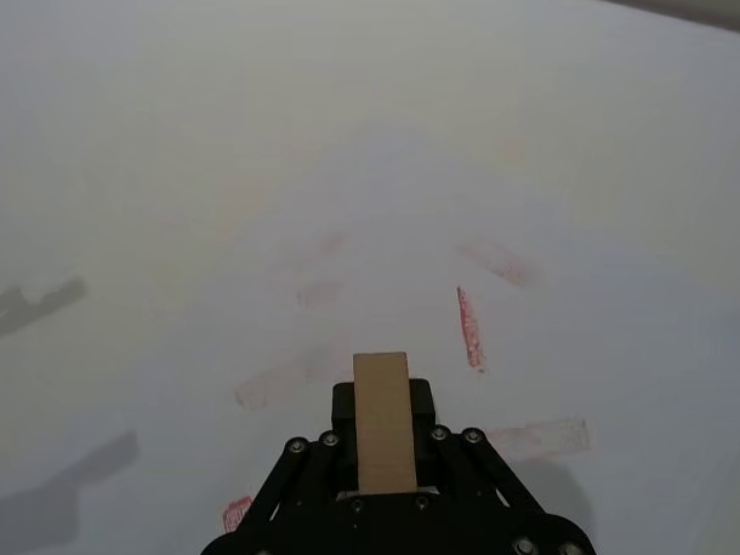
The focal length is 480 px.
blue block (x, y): not visible
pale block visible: yep
